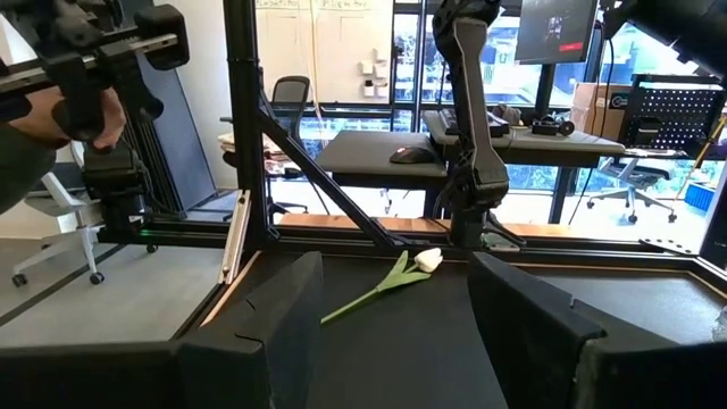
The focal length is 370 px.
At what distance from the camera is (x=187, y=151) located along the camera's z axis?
118.51 inches

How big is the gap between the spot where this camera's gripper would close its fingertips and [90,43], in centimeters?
34.4

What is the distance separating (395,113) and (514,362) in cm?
325.8

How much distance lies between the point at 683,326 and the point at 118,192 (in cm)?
85.9

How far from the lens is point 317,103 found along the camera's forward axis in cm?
312.8

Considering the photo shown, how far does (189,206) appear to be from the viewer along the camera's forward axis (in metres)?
2.979

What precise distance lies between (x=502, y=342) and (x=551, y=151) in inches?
37.47

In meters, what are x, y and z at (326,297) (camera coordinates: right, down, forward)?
(-0.060, 0.127, 0.509)

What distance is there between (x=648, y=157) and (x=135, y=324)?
9.222 feet

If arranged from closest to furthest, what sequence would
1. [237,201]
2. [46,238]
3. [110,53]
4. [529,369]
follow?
[529,369] → [110,53] → [237,201] → [46,238]

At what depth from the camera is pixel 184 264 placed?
2396mm

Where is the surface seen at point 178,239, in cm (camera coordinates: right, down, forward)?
(-33.8, 6.0, 64.9)

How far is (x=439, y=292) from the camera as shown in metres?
0.526

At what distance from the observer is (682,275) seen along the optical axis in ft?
1.927

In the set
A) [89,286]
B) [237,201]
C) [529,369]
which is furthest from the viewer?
[89,286]

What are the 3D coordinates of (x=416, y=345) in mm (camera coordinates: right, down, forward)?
(52, 159, 417)

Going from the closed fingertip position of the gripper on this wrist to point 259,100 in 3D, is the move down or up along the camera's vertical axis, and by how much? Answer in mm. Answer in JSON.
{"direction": "up", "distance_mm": 180}

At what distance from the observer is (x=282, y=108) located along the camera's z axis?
9.247 feet

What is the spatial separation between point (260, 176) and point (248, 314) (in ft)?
1.844

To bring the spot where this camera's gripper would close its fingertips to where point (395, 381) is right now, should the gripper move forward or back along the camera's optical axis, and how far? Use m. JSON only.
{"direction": "forward", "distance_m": 0.257}

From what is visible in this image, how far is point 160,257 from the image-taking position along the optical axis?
8.200 ft

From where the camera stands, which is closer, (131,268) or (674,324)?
(674,324)

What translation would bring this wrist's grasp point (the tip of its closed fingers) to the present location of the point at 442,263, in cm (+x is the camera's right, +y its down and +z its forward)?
(10.9, 7.7, 50.0)

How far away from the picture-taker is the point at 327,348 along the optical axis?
408 millimetres

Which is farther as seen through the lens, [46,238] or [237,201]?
[46,238]

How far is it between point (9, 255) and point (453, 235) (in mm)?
3181

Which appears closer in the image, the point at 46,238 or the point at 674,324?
the point at 674,324
